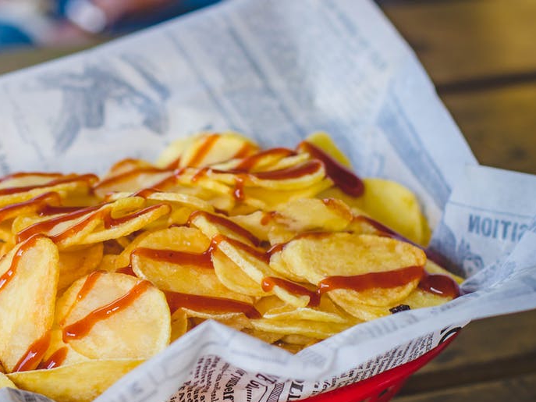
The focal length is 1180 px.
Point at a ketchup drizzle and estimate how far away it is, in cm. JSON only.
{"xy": [209, 304], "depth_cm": 36.4}
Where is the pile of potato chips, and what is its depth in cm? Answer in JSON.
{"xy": [125, 269], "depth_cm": 37.4}
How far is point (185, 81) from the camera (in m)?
0.479
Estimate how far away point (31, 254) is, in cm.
36.3
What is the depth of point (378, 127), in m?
0.453
